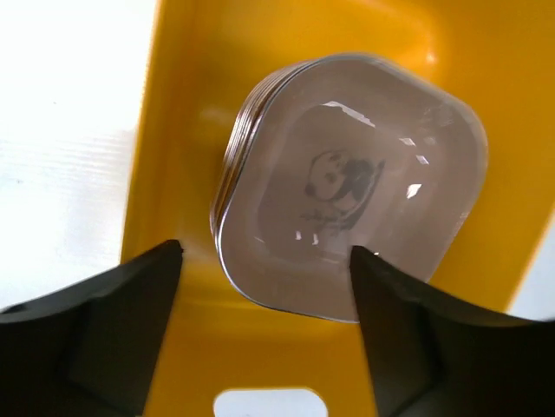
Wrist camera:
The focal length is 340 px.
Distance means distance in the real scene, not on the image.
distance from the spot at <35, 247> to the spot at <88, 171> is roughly 65 millimeters
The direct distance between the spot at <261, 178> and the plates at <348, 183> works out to 62 millimeters.
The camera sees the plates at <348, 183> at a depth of 225 millimeters.
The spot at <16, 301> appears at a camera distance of 236 millimeters.
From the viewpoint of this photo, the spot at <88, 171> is 221 millimeters away.
